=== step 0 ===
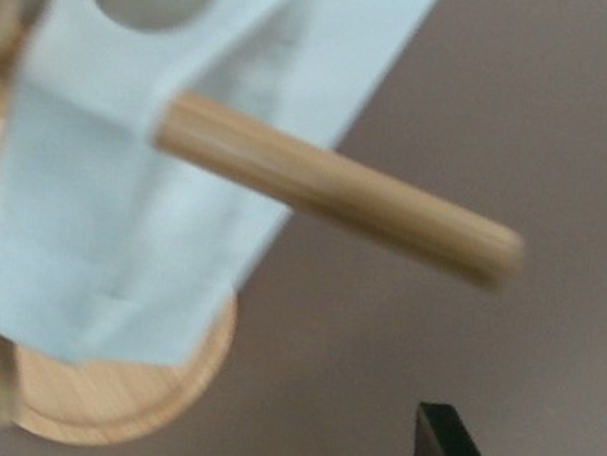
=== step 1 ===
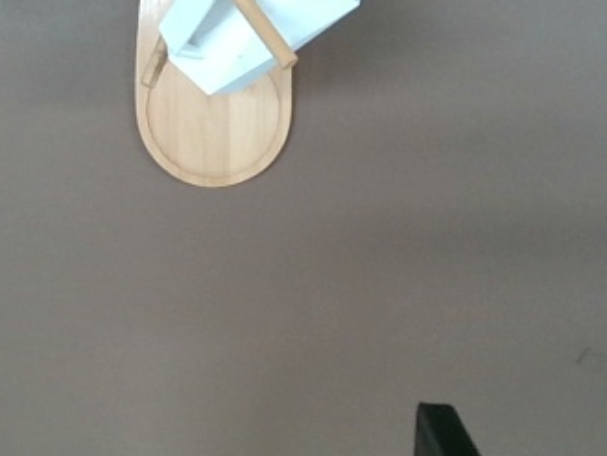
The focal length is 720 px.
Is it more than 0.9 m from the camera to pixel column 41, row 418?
Nope

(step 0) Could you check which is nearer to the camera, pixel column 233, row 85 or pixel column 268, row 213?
pixel column 233, row 85

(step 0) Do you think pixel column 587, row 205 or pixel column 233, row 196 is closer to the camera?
pixel column 233, row 196

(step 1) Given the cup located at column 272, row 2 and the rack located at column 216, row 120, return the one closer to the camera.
cup

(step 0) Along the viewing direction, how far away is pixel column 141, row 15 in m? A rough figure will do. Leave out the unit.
0.11

